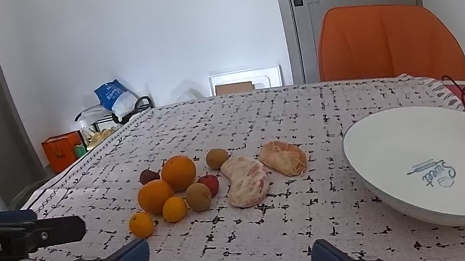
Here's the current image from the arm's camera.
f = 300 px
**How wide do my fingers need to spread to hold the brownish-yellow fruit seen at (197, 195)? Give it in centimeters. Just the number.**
2.6

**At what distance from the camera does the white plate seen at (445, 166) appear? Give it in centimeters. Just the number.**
24.8

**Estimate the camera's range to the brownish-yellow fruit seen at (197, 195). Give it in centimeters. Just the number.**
29.0

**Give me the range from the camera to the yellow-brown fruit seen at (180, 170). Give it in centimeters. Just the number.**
32.6

